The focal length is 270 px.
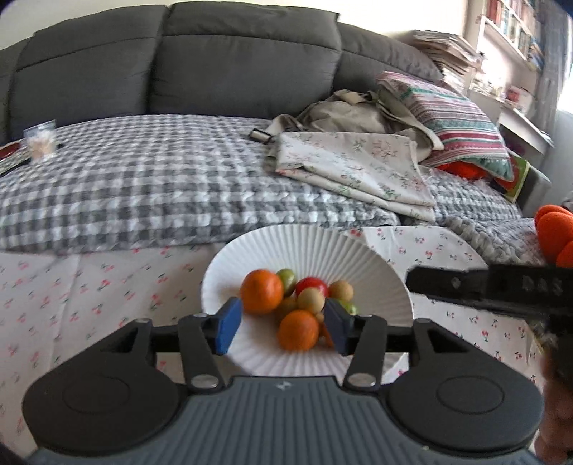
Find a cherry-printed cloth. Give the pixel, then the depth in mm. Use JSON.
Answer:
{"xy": [89, 286], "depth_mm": 255}

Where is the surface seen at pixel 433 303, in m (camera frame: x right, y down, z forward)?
(0.202, 0.085, 0.310)

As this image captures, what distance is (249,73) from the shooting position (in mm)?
666

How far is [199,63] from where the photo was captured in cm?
63.2

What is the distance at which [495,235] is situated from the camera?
1.224 ft

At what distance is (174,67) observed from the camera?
0.62m

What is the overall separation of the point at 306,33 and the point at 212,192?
69.7 cm

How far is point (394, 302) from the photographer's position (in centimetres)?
26.5

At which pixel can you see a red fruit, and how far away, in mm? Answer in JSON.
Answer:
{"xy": [312, 285], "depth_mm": 268}

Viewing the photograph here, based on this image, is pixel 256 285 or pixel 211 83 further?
pixel 211 83

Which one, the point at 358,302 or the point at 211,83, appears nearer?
the point at 358,302

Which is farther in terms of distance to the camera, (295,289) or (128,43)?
(128,43)

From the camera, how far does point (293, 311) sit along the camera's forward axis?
0.814 ft

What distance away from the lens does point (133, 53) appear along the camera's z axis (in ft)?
1.86

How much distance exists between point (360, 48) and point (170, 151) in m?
0.79

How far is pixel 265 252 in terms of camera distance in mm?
310

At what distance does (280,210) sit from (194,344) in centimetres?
30.3

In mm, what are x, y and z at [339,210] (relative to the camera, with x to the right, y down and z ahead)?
(86, -46, 398)

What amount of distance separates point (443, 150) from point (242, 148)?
463 mm

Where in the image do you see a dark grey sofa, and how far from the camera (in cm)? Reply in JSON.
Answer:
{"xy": [214, 64], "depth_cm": 64.0}
